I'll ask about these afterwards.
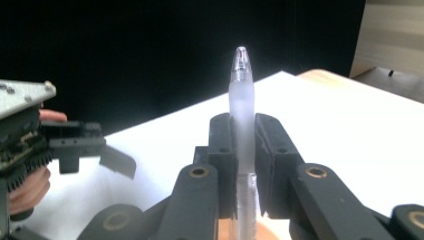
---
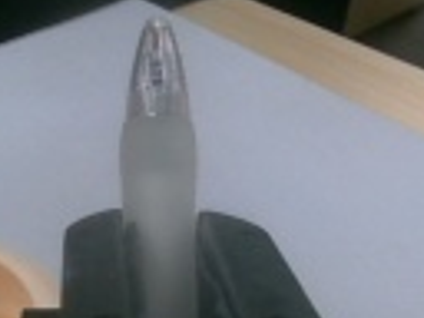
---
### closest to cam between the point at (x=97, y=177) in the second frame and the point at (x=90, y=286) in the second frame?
The point at (x=90, y=286) in the second frame.

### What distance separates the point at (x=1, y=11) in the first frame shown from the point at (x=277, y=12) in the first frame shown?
34.9 in.

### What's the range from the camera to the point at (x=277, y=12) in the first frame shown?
38.7 in.

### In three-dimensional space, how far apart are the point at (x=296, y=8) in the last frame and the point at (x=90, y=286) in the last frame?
49.9 in.

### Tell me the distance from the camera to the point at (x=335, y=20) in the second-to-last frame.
42.3 in.

